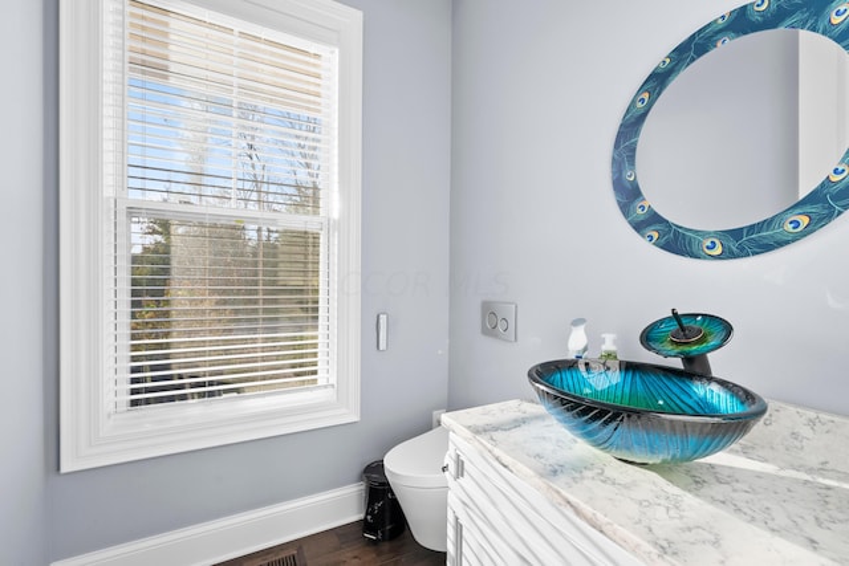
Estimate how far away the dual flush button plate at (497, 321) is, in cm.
167.6
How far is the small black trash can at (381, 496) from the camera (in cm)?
168.3
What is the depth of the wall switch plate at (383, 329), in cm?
188.0
